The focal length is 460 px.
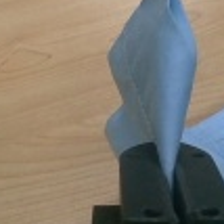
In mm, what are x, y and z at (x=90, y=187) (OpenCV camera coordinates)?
(-10, 37, 217)

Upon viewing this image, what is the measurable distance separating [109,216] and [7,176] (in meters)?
0.139

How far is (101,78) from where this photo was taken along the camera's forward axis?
0.846 ft

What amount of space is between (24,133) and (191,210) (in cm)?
16.5

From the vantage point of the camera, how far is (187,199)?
0.084 m

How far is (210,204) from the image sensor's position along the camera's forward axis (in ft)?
0.271

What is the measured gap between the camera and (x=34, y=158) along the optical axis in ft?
0.740

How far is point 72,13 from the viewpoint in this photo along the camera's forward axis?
287 mm

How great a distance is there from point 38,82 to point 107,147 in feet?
0.184

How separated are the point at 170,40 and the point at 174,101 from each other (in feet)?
0.053

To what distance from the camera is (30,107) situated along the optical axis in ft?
0.798

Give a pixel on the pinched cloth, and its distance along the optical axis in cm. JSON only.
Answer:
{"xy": [153, 78], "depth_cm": 12.4}

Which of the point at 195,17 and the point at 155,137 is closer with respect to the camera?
the point at 155,137

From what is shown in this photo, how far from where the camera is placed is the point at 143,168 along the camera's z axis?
100mm

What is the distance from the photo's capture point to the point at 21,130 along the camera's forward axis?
0.770 ft

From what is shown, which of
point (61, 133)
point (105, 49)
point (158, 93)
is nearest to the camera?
point (158, 93)

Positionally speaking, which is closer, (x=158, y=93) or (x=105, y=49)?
(x=158, y=93)

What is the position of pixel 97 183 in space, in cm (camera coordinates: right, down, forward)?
(-0.7, 3.5, 21.9)
